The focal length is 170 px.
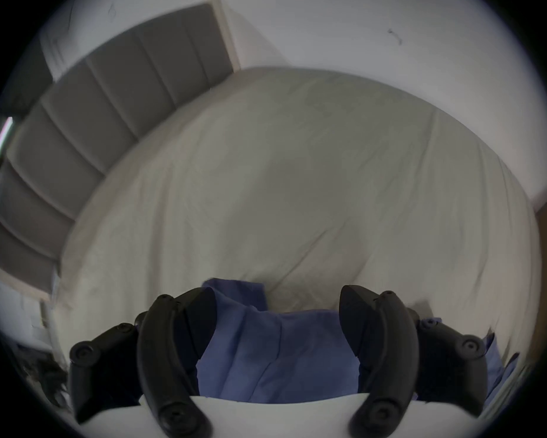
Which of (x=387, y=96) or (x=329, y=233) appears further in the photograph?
(x=387, y=96)

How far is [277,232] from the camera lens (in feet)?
0.511

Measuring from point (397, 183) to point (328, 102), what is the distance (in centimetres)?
20.7

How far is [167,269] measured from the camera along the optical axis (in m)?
0.152

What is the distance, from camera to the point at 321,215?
157 mm

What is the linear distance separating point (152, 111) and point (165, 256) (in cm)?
46.5

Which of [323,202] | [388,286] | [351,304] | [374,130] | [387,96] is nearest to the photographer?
[351,304]

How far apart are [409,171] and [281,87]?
12.89 inches

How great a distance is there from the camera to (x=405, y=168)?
16.7 centimetres

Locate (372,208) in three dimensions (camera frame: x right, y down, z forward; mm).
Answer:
(101, -10, 152)

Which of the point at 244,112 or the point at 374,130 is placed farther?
the point at 244,112

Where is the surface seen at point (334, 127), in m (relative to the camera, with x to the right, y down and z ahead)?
(0.092, -0.137, 0.216)

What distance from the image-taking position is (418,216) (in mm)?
139

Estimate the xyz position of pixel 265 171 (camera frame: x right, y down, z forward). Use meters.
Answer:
(-0.009, -0.056, 0.193)

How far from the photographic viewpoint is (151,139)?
1.040 feet

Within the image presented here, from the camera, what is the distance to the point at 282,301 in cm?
12.7

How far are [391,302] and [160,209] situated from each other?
25.1cm

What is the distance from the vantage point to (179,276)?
14.7cm

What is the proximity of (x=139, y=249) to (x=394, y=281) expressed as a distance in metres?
0.284

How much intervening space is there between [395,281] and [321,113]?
26.3cm

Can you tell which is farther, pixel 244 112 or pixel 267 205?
pixel 244 112

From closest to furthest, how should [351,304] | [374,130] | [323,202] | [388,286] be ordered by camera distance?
[351,304] < [388,286] < [323,202] < [374,130]

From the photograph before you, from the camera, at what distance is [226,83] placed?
41.5cm
